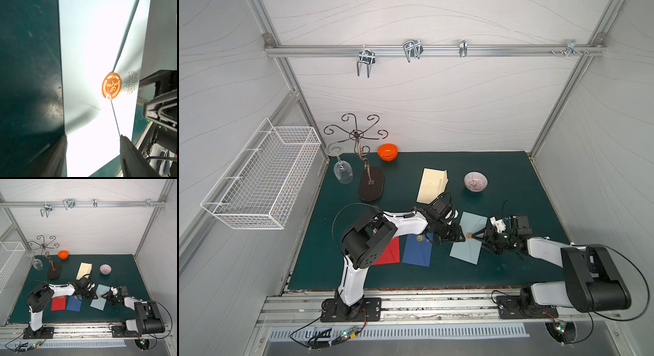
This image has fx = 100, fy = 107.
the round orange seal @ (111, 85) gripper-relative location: right: 21 mm, then up: 32 mm, then forward: 48 mm
